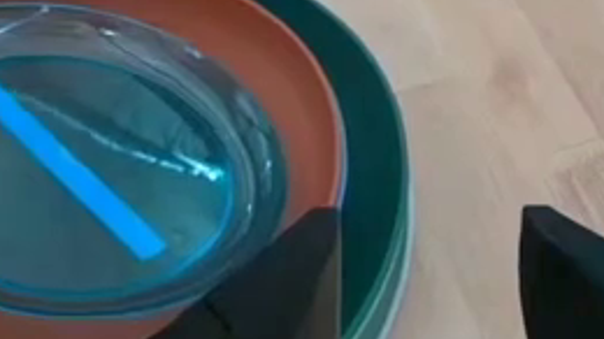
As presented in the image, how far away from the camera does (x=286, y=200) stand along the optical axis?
282 millimetres

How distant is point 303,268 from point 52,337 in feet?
0.625

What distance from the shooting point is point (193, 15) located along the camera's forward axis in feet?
1.063

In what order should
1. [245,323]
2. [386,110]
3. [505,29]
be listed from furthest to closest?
1. [505,29]
2. [386,110]
3. [245,323]

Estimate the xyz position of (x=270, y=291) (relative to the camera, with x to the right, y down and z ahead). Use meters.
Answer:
(-0.003, 0.012, 0.078)

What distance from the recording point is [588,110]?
0.358 m

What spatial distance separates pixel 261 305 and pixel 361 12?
341 millimetres

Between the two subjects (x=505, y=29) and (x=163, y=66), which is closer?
(x=163, y=66)

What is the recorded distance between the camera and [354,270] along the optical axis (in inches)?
10.39

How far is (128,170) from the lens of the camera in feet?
0.920

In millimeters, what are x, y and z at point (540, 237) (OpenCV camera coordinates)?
(30, 9, 93)

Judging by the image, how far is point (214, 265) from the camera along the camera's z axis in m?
0.266

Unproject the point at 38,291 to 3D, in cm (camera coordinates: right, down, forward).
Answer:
(-8.6, 4.0, 25.6)

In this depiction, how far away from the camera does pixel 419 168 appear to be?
1.133 ft

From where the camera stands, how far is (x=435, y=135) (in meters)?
0.355

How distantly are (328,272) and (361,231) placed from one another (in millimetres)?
187

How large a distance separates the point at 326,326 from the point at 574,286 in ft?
0.093

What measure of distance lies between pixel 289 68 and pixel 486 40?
0.132 meters

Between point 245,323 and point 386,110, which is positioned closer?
point 245,323

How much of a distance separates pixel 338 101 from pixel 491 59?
116mm

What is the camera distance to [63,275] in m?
0.260

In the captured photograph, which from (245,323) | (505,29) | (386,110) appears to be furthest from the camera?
(505,29)

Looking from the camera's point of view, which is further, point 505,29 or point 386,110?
point 505,29
